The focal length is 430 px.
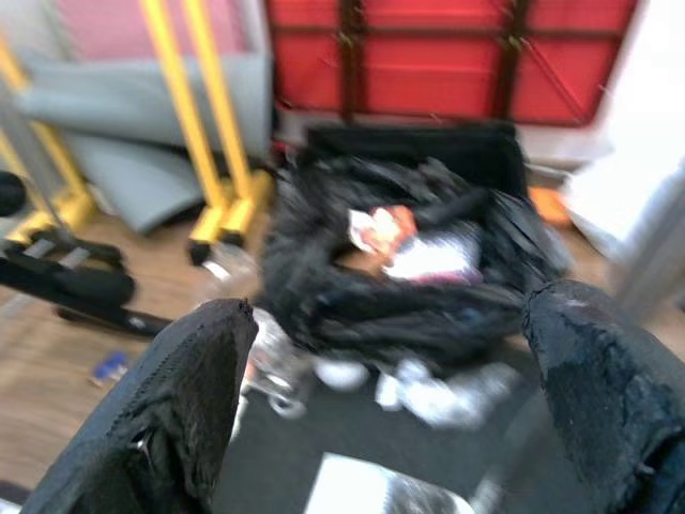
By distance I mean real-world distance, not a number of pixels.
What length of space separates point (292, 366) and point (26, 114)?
886mm

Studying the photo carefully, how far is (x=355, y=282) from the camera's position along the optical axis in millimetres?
767

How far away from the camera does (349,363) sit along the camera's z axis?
0.807 metres

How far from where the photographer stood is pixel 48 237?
3.792ft

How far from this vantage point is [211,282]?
40.78 inches

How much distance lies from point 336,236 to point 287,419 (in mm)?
350

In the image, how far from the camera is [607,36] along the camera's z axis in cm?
97.8

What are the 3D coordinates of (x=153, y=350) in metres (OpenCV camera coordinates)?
(-0.034, 0.017, 0.076)

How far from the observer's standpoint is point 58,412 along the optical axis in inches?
33.08

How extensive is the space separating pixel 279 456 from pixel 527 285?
507mm

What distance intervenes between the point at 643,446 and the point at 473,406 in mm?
756

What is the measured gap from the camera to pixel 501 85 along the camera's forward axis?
1063mm

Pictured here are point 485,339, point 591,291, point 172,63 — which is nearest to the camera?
point 591,291

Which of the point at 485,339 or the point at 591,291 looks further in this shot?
the point at 485,339

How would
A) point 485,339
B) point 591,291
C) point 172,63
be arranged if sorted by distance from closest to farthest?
point 591,291
point 485,339
point 172,63

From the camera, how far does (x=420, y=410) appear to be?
29.88 inches

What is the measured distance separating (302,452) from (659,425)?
0.759 metres

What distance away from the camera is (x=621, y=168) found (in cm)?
102.5

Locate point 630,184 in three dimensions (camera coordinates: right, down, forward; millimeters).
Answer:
(671, -159, 1012)

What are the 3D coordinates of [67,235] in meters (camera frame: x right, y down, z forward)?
(-0.711, -0.046, 1.111)

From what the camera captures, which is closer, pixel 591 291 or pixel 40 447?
pixel 591 291

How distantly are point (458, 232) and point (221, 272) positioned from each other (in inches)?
21.83

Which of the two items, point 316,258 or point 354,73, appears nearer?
point 316,258
